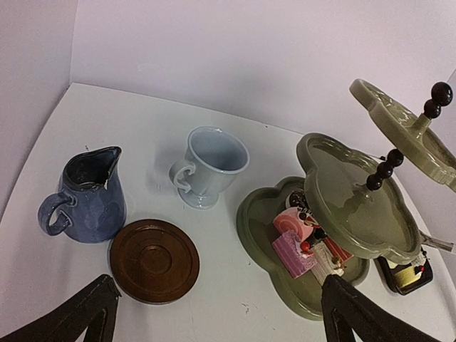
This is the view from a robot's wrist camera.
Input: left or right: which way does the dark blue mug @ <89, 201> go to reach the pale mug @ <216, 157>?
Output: Right.
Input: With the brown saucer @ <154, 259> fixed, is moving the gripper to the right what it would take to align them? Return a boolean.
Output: False
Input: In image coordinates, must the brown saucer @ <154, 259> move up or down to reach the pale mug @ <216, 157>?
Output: Up.
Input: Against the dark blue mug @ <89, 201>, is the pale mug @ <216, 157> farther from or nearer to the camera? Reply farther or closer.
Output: Farther.
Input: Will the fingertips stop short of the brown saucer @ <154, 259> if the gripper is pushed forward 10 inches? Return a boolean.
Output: False
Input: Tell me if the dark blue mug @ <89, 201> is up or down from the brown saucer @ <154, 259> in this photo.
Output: Up.
